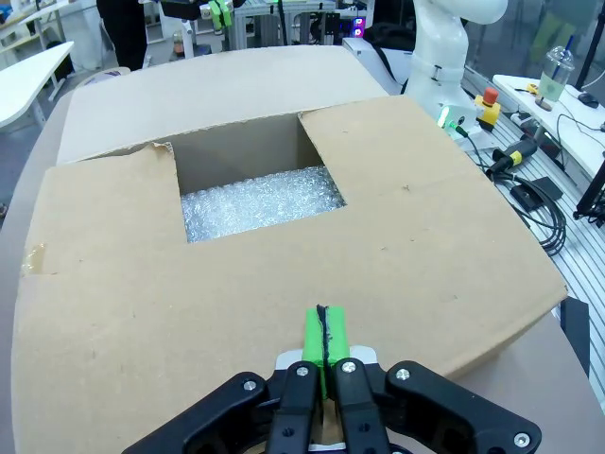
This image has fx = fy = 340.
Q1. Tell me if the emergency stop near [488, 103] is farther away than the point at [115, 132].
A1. Yes

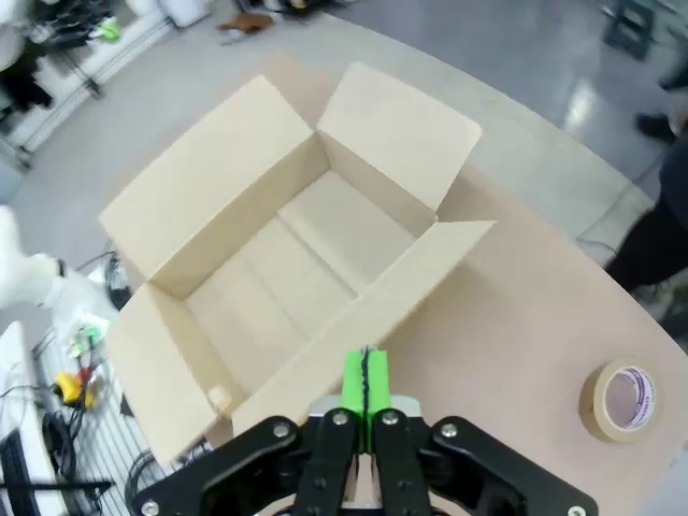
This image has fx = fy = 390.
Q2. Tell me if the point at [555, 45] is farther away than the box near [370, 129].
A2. Yes

